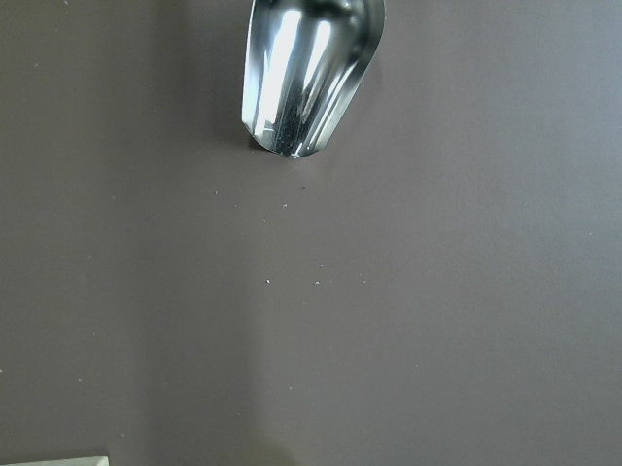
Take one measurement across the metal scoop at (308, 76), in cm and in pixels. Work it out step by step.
Actual span ≈ 8.8 cm
Edges: (243, 73), (361, 80)
Span in pixels = √((361 - 243)² + (80 - 73)²) = 118 px
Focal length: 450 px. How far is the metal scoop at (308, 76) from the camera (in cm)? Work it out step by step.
Distance = focal length × actual span / span in pixels = 450 × 8.8 / 118 = 33.6 cm
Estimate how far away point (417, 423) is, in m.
0.36
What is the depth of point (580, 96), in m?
0.36
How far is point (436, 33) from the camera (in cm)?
36.1
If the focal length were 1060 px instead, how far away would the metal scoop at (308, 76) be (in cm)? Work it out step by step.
Distance = focal length × actual span / span in pixels = 1060 × 8.8 / 118 = 79.1 cm
